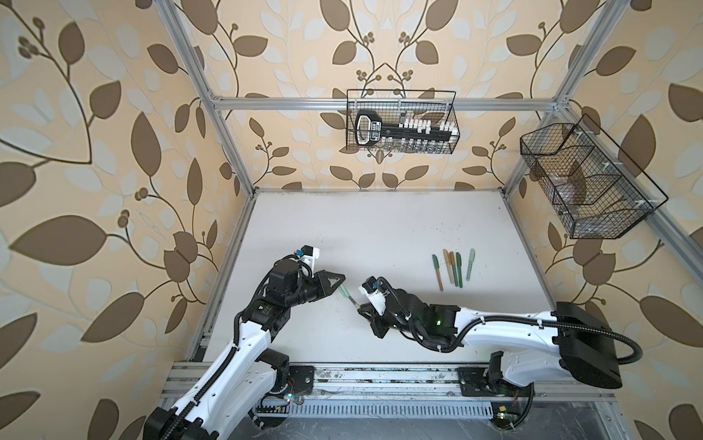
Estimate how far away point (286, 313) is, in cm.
60.2
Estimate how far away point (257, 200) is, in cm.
123.2
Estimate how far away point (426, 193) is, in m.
1.226
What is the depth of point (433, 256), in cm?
100.9
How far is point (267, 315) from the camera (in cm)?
57.0
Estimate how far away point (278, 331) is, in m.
0.595
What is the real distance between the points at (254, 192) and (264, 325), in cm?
86.5
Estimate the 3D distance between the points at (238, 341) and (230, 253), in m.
0.662
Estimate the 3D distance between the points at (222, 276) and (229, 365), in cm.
62.5
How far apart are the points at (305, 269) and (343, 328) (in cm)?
28.4
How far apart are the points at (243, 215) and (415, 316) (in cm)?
95.4
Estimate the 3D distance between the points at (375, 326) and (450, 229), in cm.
58.3
